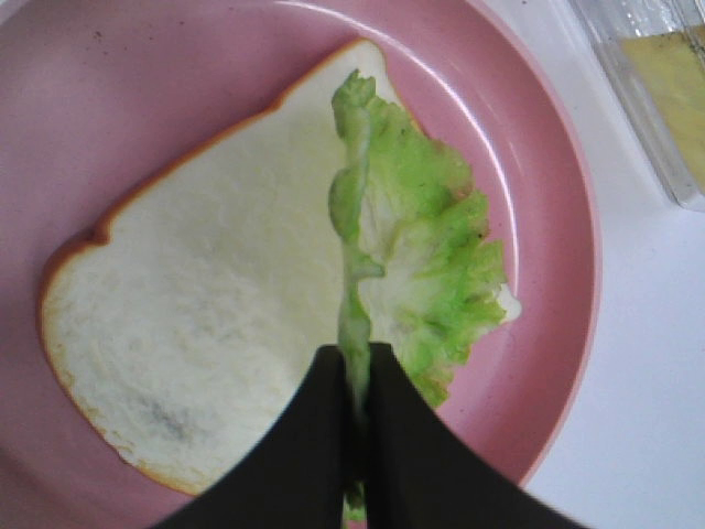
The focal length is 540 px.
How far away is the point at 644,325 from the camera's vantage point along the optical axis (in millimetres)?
239

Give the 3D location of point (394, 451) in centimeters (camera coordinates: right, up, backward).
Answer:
(0.6, -3.0, -7.7)

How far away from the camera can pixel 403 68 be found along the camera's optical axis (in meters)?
0.181

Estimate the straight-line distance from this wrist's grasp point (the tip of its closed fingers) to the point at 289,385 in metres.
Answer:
0.048

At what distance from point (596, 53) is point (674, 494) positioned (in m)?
0.202

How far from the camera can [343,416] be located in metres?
0.095

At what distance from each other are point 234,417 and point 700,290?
0.213m

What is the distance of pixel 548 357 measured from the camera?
20.0cm

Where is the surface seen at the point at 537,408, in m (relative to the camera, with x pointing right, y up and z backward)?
(0.067, -0.061, -0.197)

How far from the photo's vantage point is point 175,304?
15.3 cm

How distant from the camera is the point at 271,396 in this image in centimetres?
16.2

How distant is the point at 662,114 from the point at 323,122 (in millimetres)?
140

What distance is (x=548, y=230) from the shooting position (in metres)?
0.198

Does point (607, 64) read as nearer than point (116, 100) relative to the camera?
No

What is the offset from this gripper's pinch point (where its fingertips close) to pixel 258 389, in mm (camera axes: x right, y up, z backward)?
(-27, -12, -40)

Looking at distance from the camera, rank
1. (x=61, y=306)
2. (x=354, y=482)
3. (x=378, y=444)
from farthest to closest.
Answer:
(x=61, y=306)
(x=354, y=482)
(x=378, y=444)

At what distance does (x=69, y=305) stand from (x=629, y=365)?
22.0cm

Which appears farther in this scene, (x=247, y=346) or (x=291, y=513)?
(x=247, y=346)

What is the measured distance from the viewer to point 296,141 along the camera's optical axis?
0.161 metres

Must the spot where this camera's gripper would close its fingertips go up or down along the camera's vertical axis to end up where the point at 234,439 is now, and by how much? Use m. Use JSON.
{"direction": "down", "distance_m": 0.027}

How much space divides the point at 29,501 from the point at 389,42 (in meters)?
0.174

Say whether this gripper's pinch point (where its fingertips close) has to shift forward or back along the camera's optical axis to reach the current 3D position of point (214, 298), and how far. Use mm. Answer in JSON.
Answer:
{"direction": "forward", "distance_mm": 35}

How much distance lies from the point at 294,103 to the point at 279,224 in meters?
0.036

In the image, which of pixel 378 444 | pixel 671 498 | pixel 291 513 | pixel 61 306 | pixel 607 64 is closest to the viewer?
pixel 291 513

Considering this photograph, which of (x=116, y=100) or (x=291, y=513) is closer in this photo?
(x=291, y=513)

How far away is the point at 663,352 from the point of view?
0.244 m

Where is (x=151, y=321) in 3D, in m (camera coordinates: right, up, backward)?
(-0.055, -0.022, -0.152)
